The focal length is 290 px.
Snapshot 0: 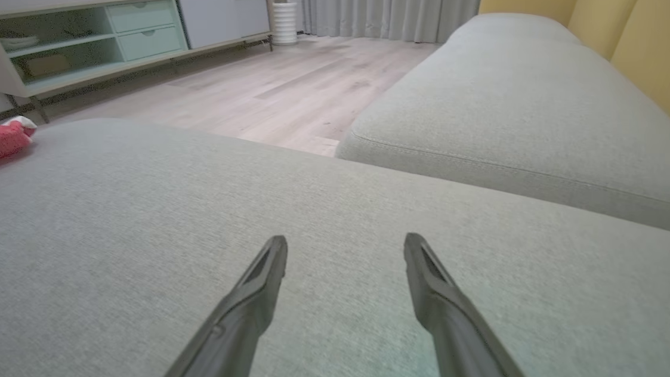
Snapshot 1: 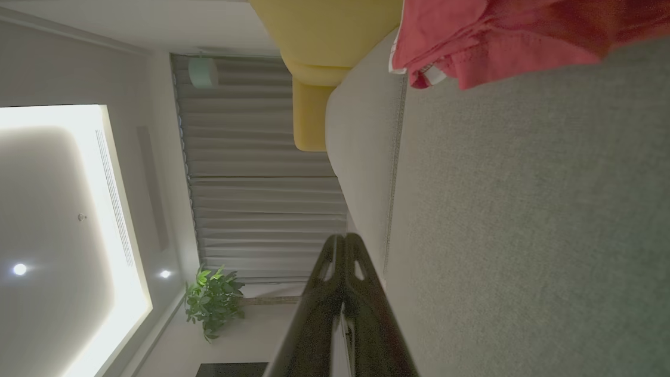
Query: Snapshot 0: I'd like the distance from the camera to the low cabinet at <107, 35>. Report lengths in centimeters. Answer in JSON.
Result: {"answer_cm": 169.9}
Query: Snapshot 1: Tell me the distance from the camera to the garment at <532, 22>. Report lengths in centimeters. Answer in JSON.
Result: {"answer_cm": 9.8}
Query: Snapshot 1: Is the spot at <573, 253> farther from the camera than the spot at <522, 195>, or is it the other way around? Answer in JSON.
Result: {"answer": "spot at <522, 195>"}
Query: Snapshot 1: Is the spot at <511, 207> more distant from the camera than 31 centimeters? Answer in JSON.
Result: {"answer": false}
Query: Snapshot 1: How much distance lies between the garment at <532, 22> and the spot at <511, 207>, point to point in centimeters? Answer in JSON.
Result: {"answer_cm": 9.8}
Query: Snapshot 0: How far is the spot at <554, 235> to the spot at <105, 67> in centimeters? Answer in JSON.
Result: {"answer_cm": 222.8}
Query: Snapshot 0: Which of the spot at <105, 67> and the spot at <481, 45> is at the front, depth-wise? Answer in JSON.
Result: {"answer": "spot at <481, 45>"}
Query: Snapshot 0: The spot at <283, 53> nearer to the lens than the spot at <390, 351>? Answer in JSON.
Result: {"answer": false}
